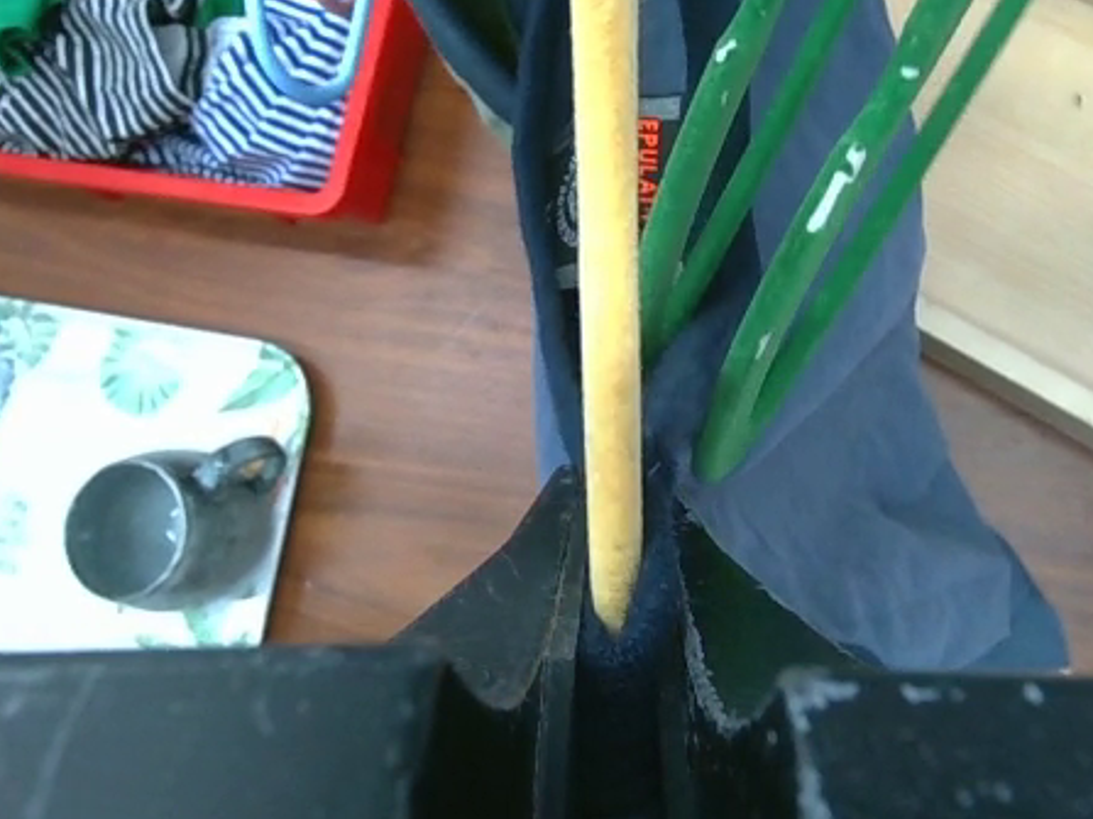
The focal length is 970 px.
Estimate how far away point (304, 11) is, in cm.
58.0
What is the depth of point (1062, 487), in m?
0.515
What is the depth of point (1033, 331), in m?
0.527
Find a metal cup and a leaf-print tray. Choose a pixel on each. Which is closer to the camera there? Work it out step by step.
Metal cup: pixel (172, 526), depth ≈ 55.2 cm
Leaf-print tray: pixel (40, 397), depth ≈ 66.6 cm
Depths: 55.2 < 66.6
Closer to the camera: metal cup
